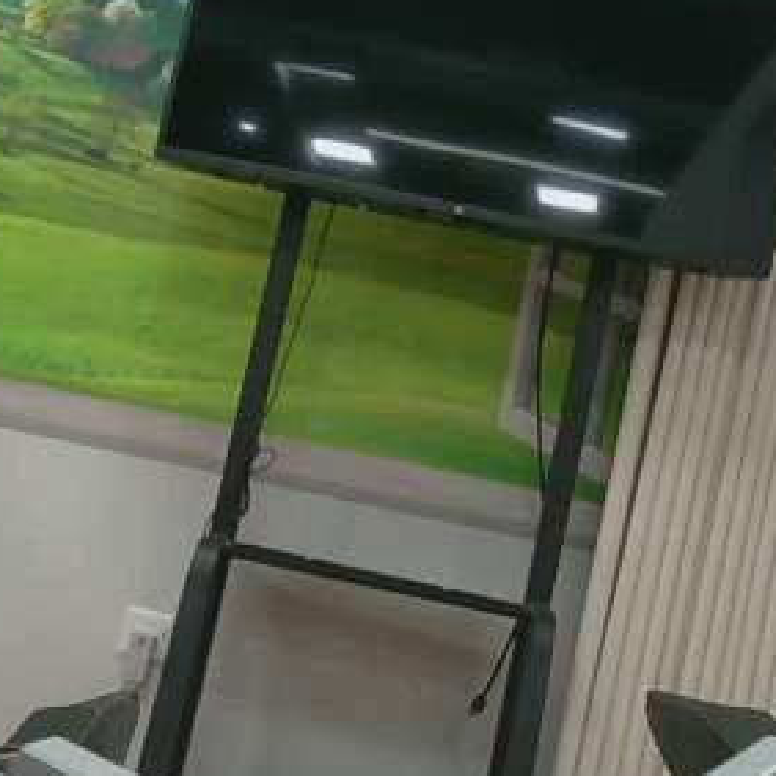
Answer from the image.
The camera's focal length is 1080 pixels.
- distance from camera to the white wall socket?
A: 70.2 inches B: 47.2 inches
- A
